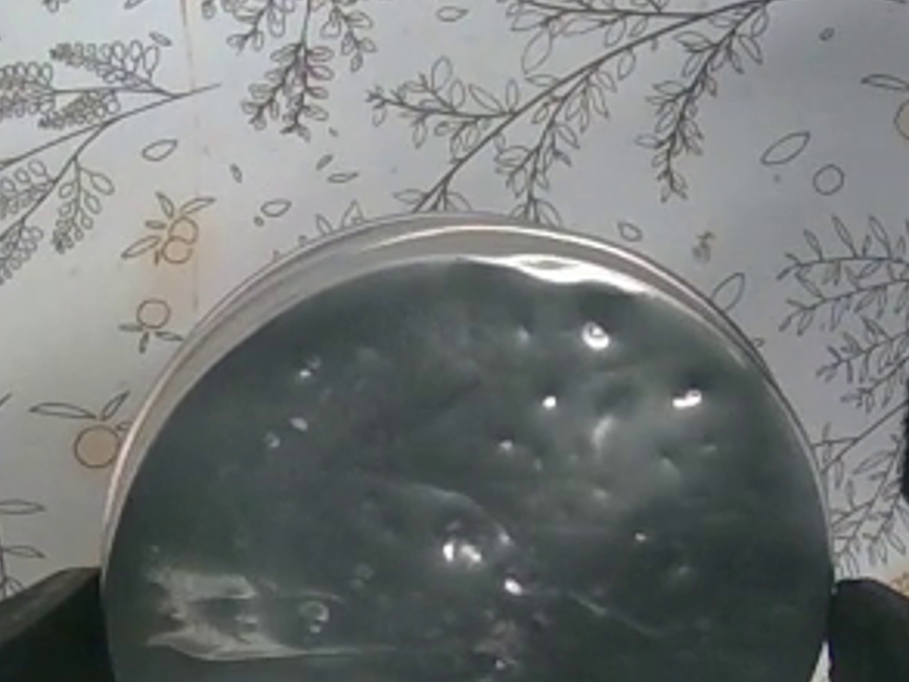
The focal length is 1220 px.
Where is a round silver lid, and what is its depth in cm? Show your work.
Location: (466, 553)
Edges: (107, 567), (829, 567)
Span in pixels = 829 - 107 = 722 px
Real span ≈ 8.2 cm
Distance = focal length · real span / span in pixels = 1220 · 8.2 / 722 = 13.9 cm
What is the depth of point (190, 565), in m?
0.132
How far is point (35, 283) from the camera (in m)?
0.226
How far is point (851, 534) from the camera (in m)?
0.260
